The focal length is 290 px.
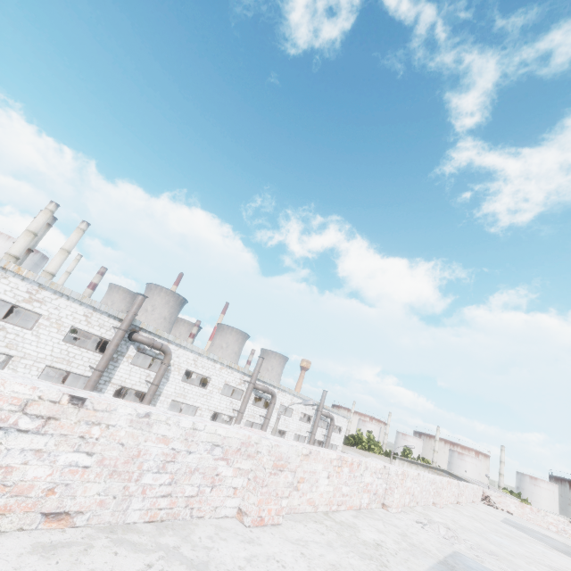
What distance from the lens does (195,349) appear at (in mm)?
24234

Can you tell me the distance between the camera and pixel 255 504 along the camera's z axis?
9.82 ft

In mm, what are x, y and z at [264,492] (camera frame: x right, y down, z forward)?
(-227, 2237, 3092)

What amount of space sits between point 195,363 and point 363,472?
2153 centimetres

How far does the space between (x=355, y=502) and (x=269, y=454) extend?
3132 millimetres

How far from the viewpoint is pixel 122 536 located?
6.81 feet

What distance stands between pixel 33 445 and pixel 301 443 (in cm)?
331

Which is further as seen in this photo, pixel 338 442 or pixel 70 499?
pixel 338 442

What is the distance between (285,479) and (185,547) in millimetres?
1387

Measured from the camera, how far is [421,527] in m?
5.62

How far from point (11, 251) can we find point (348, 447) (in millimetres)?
87547

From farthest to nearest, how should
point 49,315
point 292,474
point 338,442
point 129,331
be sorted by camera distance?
point 338,442 → point 129,331 → point 49,315 → point 292,474

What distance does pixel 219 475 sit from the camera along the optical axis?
9.49 feet

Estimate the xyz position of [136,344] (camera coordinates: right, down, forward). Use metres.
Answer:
(-10.91, 4.33, 20.84)

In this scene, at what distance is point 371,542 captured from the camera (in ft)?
12.5

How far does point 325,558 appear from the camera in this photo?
290 cm

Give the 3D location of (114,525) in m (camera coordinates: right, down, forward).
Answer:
(-1.30, 1.82, 2.17)

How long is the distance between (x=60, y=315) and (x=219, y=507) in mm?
19654

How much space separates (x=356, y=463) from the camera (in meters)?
5.12

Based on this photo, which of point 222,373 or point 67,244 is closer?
point 222,373

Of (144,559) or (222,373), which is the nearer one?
(144,559)

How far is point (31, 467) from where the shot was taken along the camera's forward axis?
1.81 m

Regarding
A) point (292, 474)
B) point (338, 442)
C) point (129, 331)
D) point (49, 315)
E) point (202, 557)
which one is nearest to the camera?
point (202, 557)
